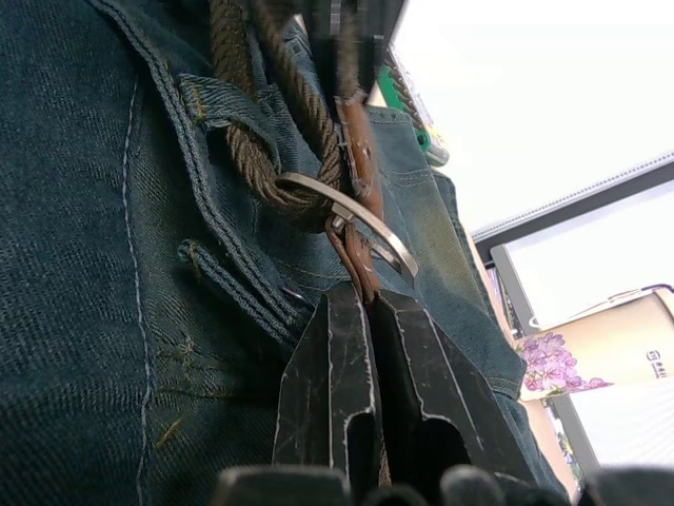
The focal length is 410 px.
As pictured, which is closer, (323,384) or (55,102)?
(323,384)

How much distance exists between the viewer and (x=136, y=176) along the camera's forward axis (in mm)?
100

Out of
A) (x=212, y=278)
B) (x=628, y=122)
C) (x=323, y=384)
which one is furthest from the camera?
(x=628, y=122)

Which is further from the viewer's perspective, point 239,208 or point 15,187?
point 239,208

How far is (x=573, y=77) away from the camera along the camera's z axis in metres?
0.717

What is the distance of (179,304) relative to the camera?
0.093m

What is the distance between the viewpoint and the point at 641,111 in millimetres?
693

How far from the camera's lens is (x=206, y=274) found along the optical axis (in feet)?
0.305

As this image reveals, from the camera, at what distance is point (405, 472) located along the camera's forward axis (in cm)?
6.4

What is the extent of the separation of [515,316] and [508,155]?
0.298 metres

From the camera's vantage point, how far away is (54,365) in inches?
2.70

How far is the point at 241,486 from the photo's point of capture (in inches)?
1.83

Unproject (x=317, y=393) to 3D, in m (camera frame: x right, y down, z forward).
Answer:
(-0.003, 0.020, 0.062)

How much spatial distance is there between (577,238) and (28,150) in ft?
2.692

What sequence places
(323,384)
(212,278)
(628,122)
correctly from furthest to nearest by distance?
(628,122)
(212,278)
(323,384)

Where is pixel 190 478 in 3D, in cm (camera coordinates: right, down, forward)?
(-2.9, 4.2, 7.9)

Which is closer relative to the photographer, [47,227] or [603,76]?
[47,227]

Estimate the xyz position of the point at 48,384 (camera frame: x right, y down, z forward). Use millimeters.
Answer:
(-47, 21, 66)

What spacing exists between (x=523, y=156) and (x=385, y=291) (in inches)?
30.20

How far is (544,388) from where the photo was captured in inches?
17.12

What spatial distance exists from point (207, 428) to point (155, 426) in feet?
0.042

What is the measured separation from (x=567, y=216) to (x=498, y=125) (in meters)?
0.206
